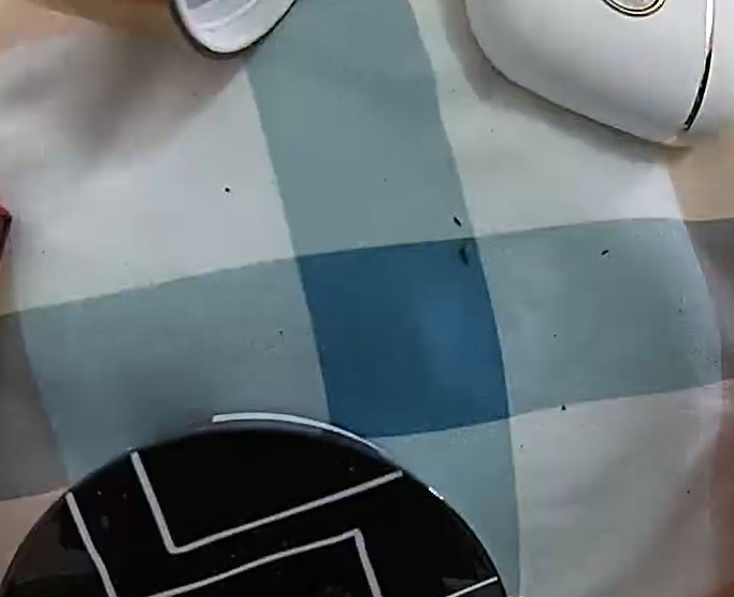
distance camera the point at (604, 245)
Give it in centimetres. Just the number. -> 13.5
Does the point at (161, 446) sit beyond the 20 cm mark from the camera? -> No.
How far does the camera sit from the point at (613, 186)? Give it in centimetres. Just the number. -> 13.4
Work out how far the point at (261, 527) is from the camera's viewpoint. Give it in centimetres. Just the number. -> 8.8
